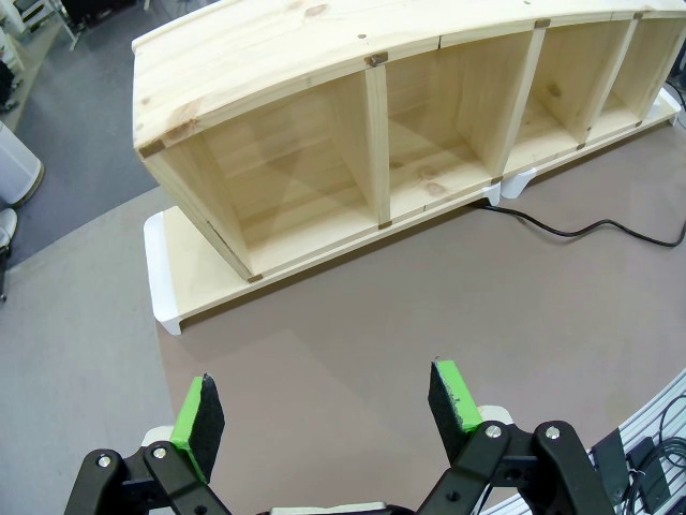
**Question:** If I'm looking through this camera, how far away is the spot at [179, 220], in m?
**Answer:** It's roughly 0.599 metres from the lens.

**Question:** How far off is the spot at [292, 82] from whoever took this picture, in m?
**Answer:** About 0.282 metres.

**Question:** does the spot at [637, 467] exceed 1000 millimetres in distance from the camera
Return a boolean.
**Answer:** false

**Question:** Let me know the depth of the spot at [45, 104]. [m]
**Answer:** It's 1.578 metres away.

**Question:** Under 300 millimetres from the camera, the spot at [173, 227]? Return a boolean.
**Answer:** false

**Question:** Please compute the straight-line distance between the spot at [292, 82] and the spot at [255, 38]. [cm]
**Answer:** My estimate is 8.4 centimetres.

